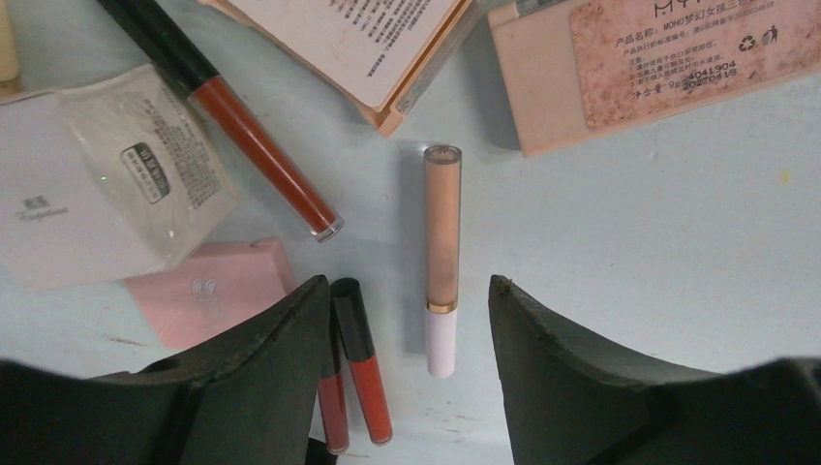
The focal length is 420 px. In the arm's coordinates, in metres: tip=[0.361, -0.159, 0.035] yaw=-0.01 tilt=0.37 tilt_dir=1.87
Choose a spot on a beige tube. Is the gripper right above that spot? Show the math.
Beige tube: pixel (442, 255)
Going straight down, the gripper lands at: (415, 250)
Gap right in the picture ≈ 0.012 m
Gap up in the picture ≈ 0.005 m
Picture right, in the arm's axes = (cos(yaw), sin(yaw)) = (cos(-0.01), sin(-0.01)) = (1.000, -0.010)
Picture up, in the arm's axes = (-sin(yaw), cos(yaw)) = (0.010, 1.000)
Move = gap right · picture right + gap up · picture up = 0.012 · (1.000, -0.010) + 0.005 · (0.010, 1.000) = (0.012, 0.005) m
Goal = tip + move = (0.361, -0.159) + (0.012, 0.005) = (0.373, -0.154) m
Length of the move = √(0.012² + 0.005²) = 0.013 m
Lined up (within 0.02 m)? 0.013 < 0.02, so yes
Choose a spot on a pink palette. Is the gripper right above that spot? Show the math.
Pink palette: pixel (208, 300)
Going straight down, the gripper lands at: (415, 250)
Gap right in the picture ≈ -0.091 m
Gap up in the picture ≈ -0.025 m
Picture right, in the arm's axes = (cos(yaw), sin(yaw)) = (cos(-0.01), sin(-0.01)) = (1.000, -0.010)
Picture up, in the arm's axes = (-sin(yaw), cos(yaw)) = (0.010, 1.000)
Move = gap right · picture right + gap up · picture up = -0.091 · (1.000, -0.010) + (-0.025) · (0.010, 1.000) = (-0.091, -0.024) m
Goal = tip + move = (0.361, -0.159) + (-0.091, -0.024) = (0.270, -0.183) m
Length of the move = √((-0.091)² + (-0.024)²) = 0.094 m
Lined up (within 0.02 m)? 0.094 ≥ 0.02, so no
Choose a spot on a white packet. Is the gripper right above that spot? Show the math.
White packet: pixel (87, 184)
Going straight down, the gripper lands at: (415, 250)
Gap right in the picture ≈ -0.083 m
Gap up in the picture ≈ 0.047 m
Picture right, in the arm's axes = (cos(yaw), sin(yaw)) = (cos(-0.01), sin(-0.01)) = (1.000, -0.010)
Picture up, in the arm's axes = (-sin(yaw), cos(yaw)) = (0.010, 1.000)
Move = gap right · picture right + gap up · picture up = -0.083 · (1.000, -0.010) + 0.047 · (0.010, 1.000) = (-0.083, 0.048) m
Goal = tip + move = (0.361, -0.159) + (-0.083, 0.048) = (0.278, -0.111) m
Length of the move = √((-0.083)² + 0.048²) = 0.096 m
Lined up (within 0.02 m)? 0.096 ≥ 0.02, so no
